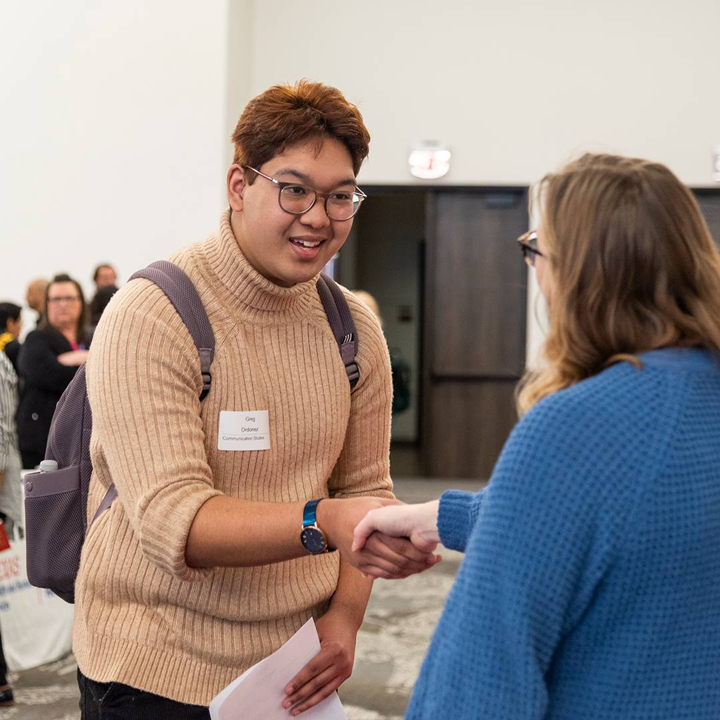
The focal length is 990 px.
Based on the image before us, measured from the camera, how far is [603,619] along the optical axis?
109 cm

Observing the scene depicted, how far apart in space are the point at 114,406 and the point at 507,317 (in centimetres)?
834

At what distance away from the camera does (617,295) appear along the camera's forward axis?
3.81 ft

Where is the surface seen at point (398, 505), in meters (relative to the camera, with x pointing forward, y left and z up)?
(1.62, -0.06, -0.24)

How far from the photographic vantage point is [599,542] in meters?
1.06

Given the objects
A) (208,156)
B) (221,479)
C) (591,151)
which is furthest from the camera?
(208,156)

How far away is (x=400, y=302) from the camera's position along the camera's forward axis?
45.5 ft

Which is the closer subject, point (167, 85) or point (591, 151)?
point (591, 151)

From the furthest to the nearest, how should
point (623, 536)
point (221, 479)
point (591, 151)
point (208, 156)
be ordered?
point (208, 156) > point (221, 479) > point (591, 151) > point (623, 536)

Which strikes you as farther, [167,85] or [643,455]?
[167,85]

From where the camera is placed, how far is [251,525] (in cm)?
147

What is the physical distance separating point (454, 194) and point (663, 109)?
2104 mm

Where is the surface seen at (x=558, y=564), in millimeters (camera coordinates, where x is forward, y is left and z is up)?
(1061, -213, -220)

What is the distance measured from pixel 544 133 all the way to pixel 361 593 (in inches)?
324

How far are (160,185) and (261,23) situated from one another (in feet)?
7.01

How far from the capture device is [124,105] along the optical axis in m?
8.89

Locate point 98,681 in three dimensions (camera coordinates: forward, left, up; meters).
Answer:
(1.58, 0.42, -0.52)

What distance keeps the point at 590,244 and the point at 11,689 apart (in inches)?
151

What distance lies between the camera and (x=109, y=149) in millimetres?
8914

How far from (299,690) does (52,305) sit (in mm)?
4256

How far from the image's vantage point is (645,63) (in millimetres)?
9312

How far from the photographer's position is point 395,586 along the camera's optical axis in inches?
239

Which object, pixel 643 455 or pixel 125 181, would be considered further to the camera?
pixel 125 181
